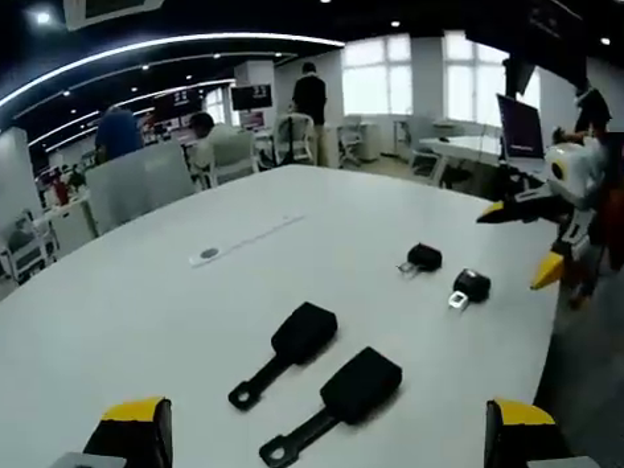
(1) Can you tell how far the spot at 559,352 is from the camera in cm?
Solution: 22.1 cm.
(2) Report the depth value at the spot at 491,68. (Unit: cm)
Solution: 296.1 cm.
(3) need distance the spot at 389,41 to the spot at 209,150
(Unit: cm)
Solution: 378.9 cm.
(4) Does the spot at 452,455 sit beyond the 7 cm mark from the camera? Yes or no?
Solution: Yes.
